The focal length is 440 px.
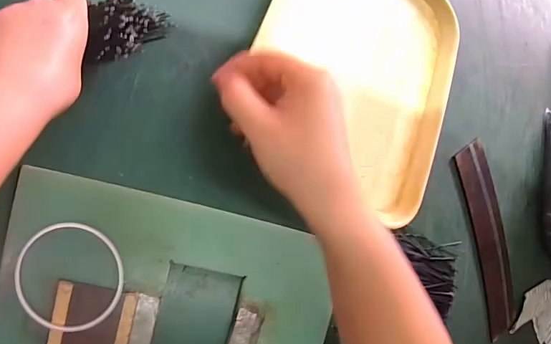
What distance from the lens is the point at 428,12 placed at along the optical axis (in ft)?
1.656

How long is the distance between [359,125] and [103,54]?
25.2 cm

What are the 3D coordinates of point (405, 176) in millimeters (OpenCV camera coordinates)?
(142, 0, 463)

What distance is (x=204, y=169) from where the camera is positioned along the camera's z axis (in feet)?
1.191

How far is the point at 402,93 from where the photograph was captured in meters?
0.472

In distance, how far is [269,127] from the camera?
0.255 metres

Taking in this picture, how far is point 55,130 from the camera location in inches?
12.22

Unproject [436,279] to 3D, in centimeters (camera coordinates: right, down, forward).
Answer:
(19.2, 10.9, 47.3)

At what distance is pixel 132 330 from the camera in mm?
317

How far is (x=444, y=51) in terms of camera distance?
0.500m

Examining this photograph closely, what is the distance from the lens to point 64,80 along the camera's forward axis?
253 mm

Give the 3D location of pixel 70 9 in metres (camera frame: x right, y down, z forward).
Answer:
(-0.125, -0.112, 0.255)

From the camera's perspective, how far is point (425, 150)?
467mm

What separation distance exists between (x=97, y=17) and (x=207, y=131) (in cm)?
13.2
